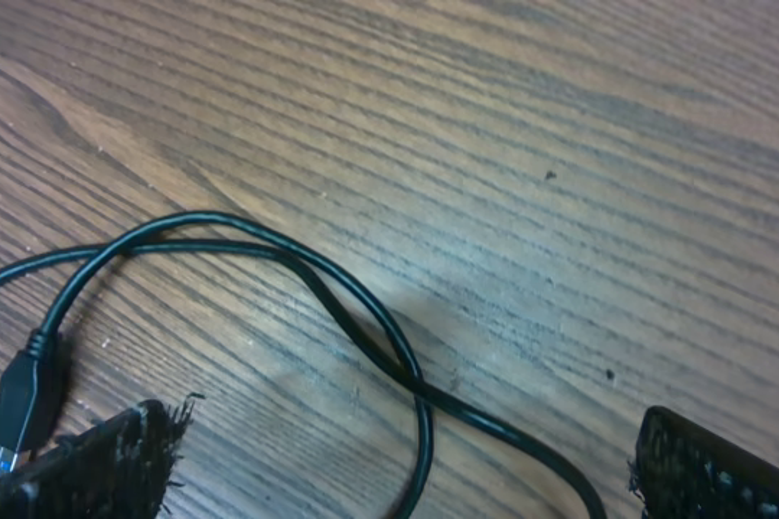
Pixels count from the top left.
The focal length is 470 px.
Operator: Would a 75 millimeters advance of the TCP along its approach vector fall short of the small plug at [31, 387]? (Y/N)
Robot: N
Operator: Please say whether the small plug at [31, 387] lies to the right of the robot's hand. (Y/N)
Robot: N
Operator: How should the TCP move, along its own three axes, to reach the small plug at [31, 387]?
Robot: left by 116 millimeters, down by 23 millimeters, forward by 39 millimeters
